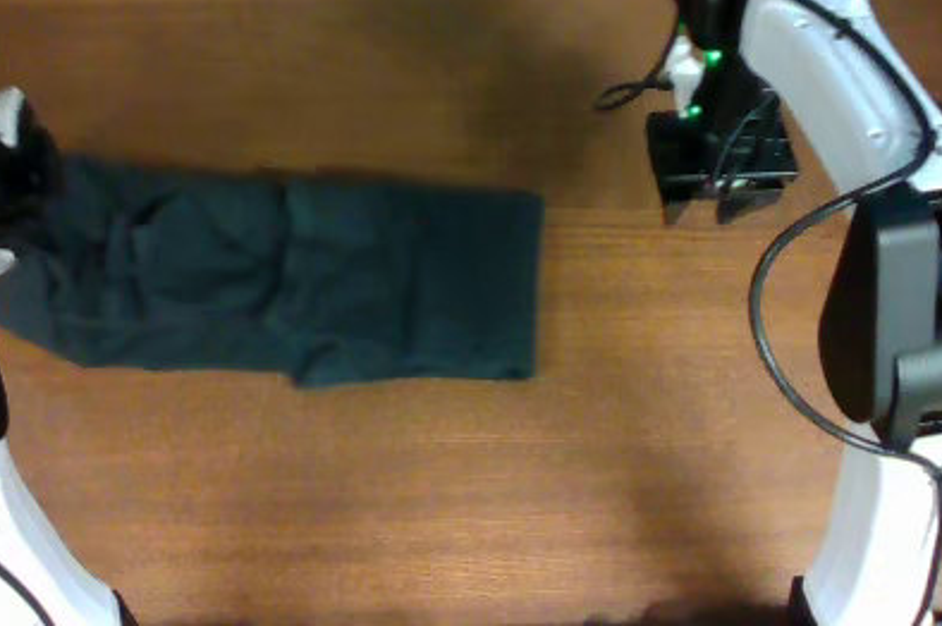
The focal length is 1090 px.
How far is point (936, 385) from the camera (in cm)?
53.2
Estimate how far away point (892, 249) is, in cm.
50.4
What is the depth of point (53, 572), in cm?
62.3
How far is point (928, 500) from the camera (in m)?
0.591
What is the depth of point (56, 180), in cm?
77.8
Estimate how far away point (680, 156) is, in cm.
80.4
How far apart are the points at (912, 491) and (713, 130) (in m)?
0.282
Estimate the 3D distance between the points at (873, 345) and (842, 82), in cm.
14.5
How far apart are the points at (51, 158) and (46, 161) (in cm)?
0.4
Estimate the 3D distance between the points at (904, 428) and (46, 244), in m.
0.605
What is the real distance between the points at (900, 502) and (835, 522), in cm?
7.3
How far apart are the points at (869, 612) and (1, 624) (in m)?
0.503
